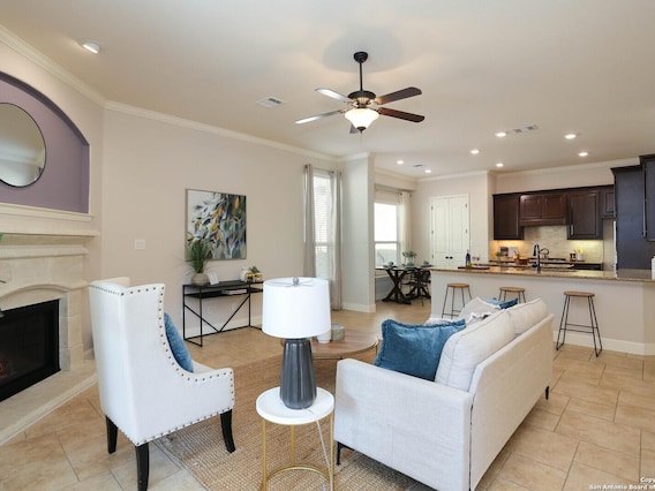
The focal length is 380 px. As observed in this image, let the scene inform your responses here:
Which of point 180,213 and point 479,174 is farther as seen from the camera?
point 479,174

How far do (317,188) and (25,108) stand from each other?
436 centimetres

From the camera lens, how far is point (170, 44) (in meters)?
2.97

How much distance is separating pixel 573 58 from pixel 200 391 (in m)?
3.91

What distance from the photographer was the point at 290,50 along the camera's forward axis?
10.1ft

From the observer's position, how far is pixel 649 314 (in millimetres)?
4351

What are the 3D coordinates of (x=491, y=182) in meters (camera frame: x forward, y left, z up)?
(8.53, -3.69, 1.41)

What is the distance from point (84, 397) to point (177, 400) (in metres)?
1.70

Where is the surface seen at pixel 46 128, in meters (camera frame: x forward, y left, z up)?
(3.33, 2.52, 1.05)

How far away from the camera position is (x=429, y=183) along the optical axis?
30.2 feet

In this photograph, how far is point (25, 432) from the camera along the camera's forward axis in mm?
2549

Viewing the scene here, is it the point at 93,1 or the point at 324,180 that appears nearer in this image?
the point at 93,1

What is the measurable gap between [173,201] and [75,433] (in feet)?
9.50

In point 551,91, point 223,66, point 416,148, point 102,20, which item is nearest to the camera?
point 102,20

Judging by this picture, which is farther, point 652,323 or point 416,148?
point 416,148

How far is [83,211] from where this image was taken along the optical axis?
381cm

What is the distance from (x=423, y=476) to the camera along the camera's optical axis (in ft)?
6.04

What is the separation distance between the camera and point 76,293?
11.8 feet

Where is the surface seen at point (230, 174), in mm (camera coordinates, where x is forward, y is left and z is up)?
(5377, 1400, 1017)

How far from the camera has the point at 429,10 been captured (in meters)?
2.59

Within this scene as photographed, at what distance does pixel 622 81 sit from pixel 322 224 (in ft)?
14.6

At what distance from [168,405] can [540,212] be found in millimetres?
8139

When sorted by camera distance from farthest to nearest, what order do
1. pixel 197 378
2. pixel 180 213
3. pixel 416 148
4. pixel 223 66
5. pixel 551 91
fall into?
pixel 416 148 > pixel 180 213 > pixel 551 91 > pixel 223 66 > pixel 197 378
